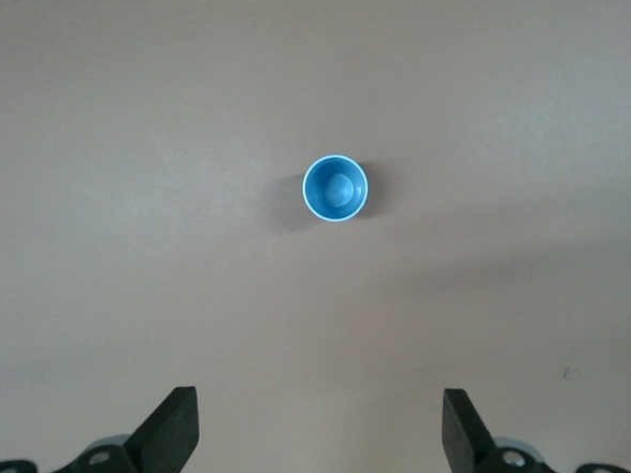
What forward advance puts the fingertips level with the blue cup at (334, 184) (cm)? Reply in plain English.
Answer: The approach-axis offset between the TCP and the blue cup at (334, 184) is 42.0 cm.
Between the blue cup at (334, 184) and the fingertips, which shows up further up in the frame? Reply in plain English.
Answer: In the frame, the blue cup at (334, 184) appears further up.
